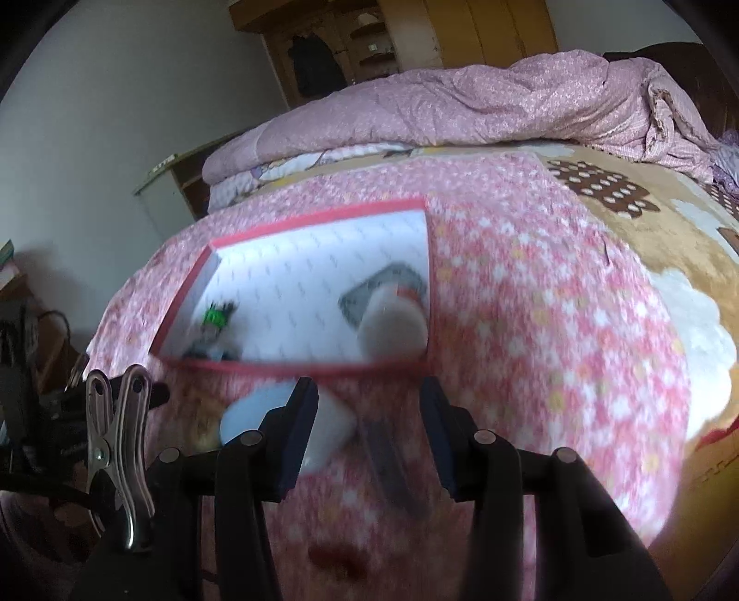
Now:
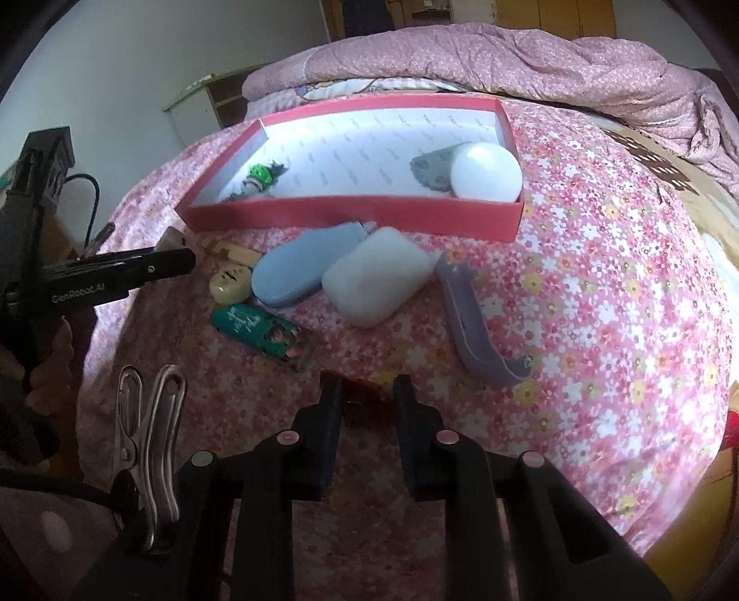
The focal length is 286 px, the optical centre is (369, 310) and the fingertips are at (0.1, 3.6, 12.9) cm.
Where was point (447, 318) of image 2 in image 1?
[369, 466]
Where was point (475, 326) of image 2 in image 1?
[393, 473]
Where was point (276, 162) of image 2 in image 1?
[228, 299]
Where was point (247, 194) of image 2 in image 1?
[206, 342]
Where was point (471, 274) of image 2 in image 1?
[388, 427]
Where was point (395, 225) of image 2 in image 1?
[326, 381]
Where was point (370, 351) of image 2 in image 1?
[316, 492]
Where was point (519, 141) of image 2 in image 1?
[450, 239]
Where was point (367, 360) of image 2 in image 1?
[315, 500]
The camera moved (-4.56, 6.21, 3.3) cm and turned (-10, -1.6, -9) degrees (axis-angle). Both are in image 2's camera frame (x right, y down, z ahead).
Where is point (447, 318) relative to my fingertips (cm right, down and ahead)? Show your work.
Same point in image 1: (369, 466)
Lens distortion: noticeable, but triangulation still works here
Without the rotation = (369, 466) rotated by (10, 1.6, 9) degrees = (358, 405)
Shift in x = 358 − 447 = -89 px
Pixels from centre = 358 − 369 = -11 px
Depth = (focal length × move right − pixels from centre × move ahead) / shift = (286 × (-4.56) − (-11) × 3.3) / (-89) = (-1304.16 − (-36.3)) / (-89) = -1267.86 / (-89) = 14.2 cm
Right of the camera = (x − centre x) × depth / focal length = (447 − 369) × 14.2 / 286 = 3.9 cm
Down from the camera = (y − centre y) × depth / focal length = (318 − 310) × 14.2 / 286 = 0.4 cm
Offset = (right, down, depth) − fingertips = (3.9, 0.4, 14.2) − (0.1, 3.6, 12.9) = (3.8, -3.2, 1.3) cm
Is that point where the fingertips would close? no
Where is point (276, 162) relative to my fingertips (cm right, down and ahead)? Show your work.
Same point in image 1: (228, 299)
Lens distortion: too large to triangulate
Estimated depth ≈ 26.0 cm
Right of the camera ≈ -9.8 cm
Down from the camera ≈ -15.6 cm
Offset = (right, down, depth) − fingertips = (-9.8, -15.6, 26.0) − (0.1, 3.6, 12.9) = (-9.9, -19.2, 13.1) cm
Is that point where the fingertips would close? no
